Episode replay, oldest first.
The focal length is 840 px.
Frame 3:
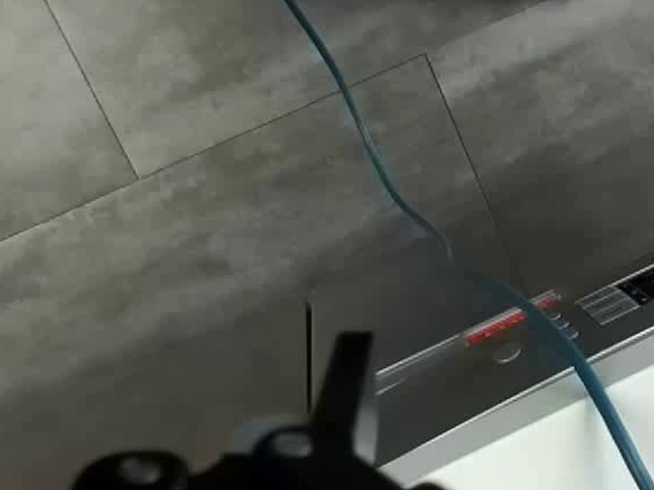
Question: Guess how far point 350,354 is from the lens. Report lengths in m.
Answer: 0.15 metres

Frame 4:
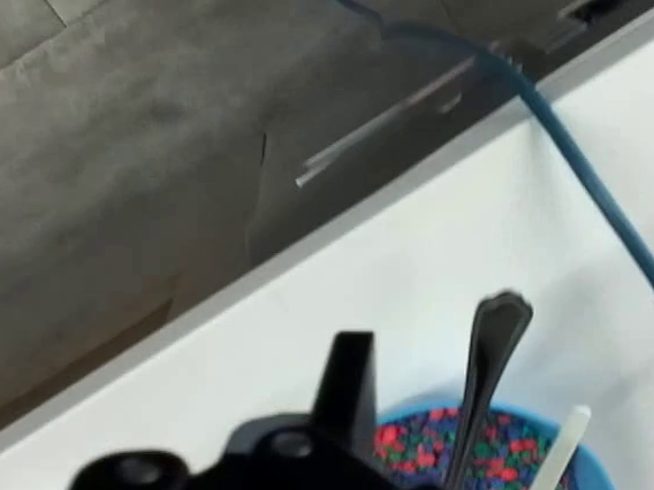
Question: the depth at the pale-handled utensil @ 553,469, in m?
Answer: 0.38 metres

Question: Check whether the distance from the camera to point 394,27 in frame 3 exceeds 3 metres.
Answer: No

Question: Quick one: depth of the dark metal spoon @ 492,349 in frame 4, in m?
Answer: 0.41 metres

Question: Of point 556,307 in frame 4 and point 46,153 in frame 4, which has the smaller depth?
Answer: Point 556,307 in frame 4

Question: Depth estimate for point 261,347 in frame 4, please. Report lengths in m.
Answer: 0.43 metres

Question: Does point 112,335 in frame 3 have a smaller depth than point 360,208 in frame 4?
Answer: No

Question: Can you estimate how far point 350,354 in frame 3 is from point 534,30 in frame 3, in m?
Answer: 1.35 metres

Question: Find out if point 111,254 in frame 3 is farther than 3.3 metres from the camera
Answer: No

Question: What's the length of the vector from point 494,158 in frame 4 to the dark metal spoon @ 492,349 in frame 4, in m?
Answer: 0.10 metres

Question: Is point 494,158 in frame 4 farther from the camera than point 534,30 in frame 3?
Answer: No

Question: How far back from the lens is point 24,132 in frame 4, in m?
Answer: 1.38 metres

